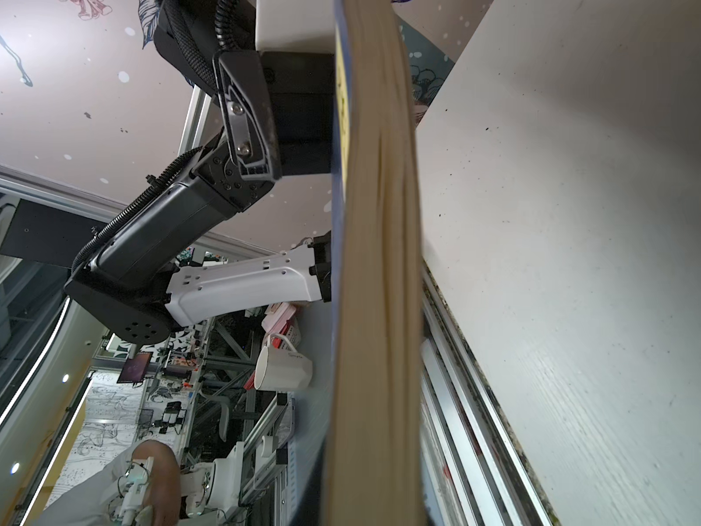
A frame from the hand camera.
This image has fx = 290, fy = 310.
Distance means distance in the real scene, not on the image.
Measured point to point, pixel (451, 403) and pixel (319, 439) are 32.9 cm apart.
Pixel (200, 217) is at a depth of 30.5 cm.
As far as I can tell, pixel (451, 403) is 34.0 cm from the camera.
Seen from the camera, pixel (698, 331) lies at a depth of 18.8 cm.
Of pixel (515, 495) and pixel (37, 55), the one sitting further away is pixel (37, 55).
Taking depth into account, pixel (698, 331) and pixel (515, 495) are 18.7 cm apart.
